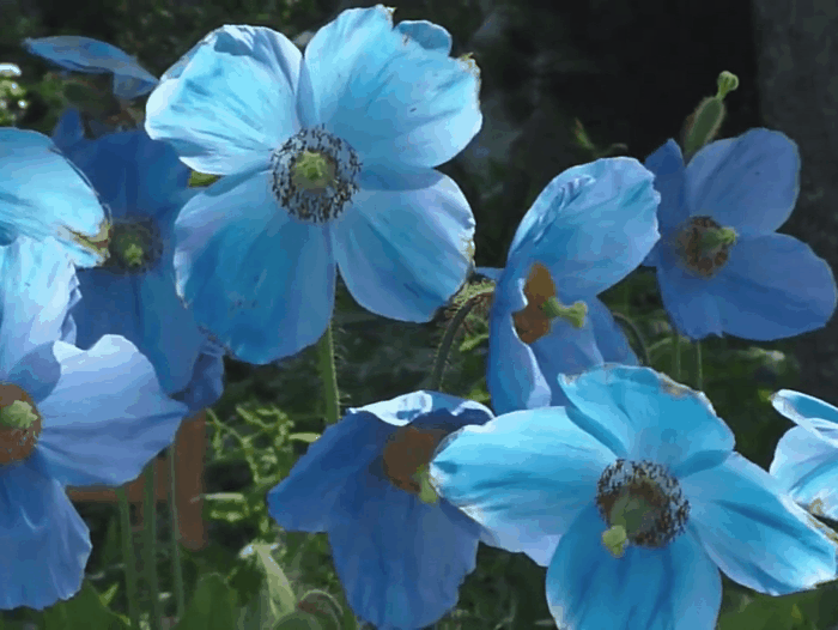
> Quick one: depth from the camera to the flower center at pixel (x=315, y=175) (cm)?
roughly 47.6 cm
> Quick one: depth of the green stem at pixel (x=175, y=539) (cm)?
roughly 59.0 cm
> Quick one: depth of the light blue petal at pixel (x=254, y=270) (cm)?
roughly 47.1 cm
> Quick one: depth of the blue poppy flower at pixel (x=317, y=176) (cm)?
roughly 47.7 cm
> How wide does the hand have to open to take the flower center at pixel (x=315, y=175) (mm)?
roughly 23 mm
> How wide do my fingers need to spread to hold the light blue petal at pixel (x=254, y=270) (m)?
roughly 0.044 m
